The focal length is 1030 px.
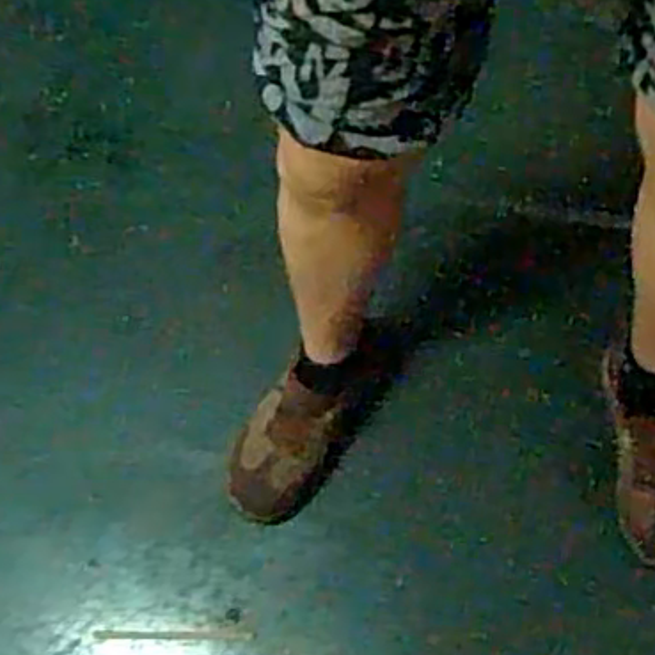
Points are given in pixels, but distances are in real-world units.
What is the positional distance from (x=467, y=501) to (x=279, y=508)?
0.208 metres

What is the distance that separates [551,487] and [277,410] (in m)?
0.313

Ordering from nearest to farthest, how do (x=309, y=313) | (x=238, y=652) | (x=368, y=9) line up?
1. (x=368, y=9)
2. (x=309, y=313)
3. (x=238, y=652)

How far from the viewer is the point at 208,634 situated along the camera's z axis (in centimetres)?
108.8

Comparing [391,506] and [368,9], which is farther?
[391,506]

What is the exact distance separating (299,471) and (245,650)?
19.4 cm

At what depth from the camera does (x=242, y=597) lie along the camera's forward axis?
3.591 ft

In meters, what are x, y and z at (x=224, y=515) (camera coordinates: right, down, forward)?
(-0.113, 0.210, 1.152)

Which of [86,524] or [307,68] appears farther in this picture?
[86,524]

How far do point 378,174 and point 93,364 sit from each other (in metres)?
0.445

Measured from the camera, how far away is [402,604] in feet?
3.621

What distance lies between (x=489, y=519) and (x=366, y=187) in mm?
464

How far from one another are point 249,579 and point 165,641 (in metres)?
0.107

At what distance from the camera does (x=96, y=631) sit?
3.669 ft

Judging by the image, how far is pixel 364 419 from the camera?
114.1cm

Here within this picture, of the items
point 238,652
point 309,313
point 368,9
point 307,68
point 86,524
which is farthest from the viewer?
point 86,524

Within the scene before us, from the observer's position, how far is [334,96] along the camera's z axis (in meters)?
0.669

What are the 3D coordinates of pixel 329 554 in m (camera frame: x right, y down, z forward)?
(0.003, 0.246, 1.106)

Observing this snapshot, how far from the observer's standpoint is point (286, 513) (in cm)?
110.7

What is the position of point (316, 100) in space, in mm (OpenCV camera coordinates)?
(-5, -147, 682)

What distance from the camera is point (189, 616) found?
1.100 m

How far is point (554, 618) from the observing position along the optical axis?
107.7 cm

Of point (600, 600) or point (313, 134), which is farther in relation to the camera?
point (600, 600)
